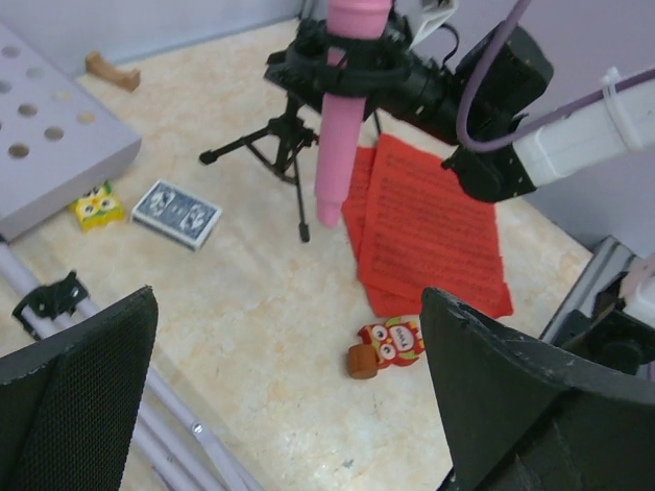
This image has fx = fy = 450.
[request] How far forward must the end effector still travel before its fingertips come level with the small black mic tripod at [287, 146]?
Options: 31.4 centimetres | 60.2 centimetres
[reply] 31.4 centimetres
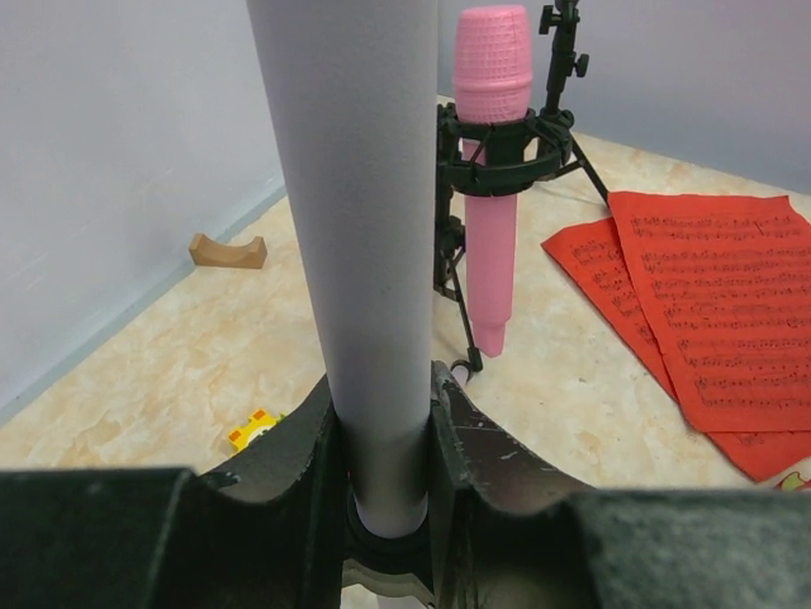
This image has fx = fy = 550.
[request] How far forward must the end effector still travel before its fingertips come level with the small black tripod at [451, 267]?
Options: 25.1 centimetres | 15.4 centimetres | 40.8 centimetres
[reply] 25.1 centimetres
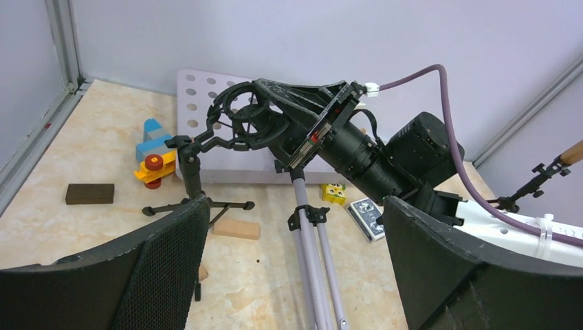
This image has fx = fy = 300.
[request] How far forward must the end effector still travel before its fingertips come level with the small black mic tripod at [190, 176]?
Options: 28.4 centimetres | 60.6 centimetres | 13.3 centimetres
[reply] 13.3 centimetres
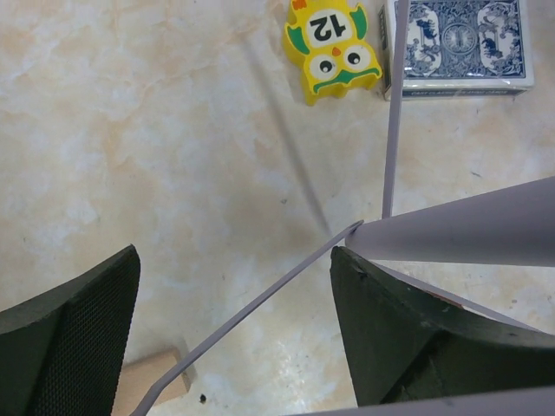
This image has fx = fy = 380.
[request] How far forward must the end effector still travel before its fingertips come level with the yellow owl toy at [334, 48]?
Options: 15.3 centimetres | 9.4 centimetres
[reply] 15.3 centimetres
